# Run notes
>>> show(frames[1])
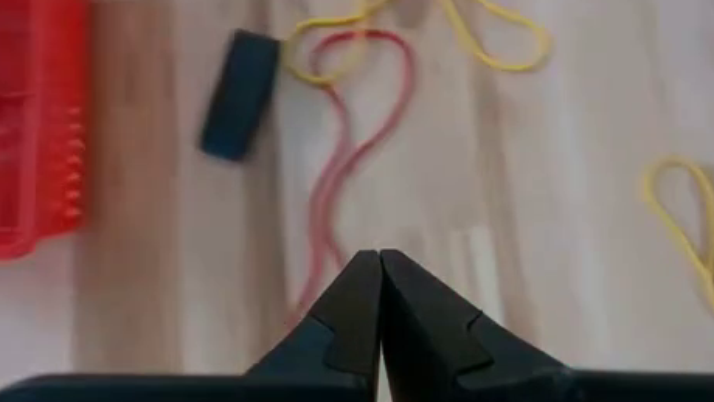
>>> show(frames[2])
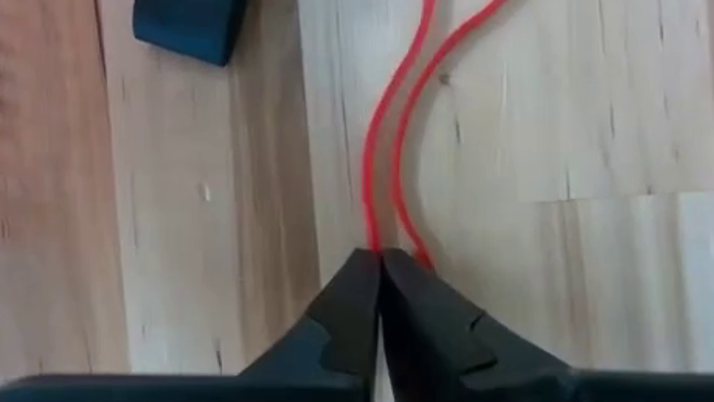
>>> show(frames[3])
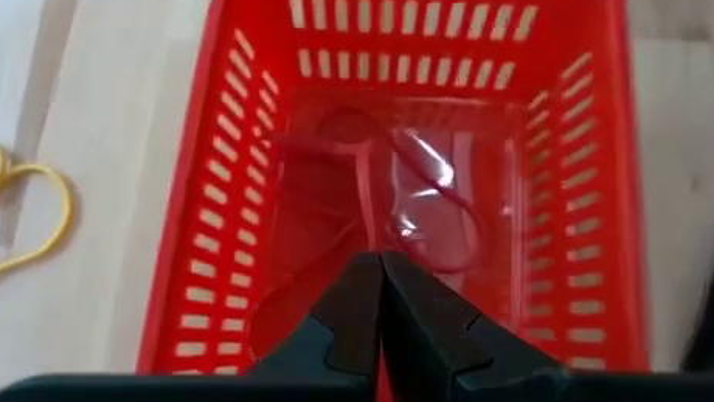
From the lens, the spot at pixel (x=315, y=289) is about 0.17 meters away.
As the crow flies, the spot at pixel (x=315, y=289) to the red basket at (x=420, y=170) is 0.06 meters.
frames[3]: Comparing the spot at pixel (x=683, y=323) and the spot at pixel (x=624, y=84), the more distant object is the spot at pixel (x=683, y=323).
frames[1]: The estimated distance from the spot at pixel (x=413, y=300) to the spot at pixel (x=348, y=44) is 0.17 meters.
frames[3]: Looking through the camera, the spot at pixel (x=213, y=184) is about 0.14 meters away.
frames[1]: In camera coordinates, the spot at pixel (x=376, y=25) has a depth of 0.23 meters.
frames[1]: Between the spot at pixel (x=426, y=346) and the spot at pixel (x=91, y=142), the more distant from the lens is the spot at pixel (x=91, y=142).
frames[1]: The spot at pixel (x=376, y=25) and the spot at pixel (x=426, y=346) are 0.19 meters apart.
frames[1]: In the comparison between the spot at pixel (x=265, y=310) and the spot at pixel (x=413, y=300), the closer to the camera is the spot at pixel (x=413, y=300).
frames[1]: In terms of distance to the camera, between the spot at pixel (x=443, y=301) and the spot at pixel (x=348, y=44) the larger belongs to the spot at pixel (x=348, y=44).
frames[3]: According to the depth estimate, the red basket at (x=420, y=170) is 0.18 meters from the camera.
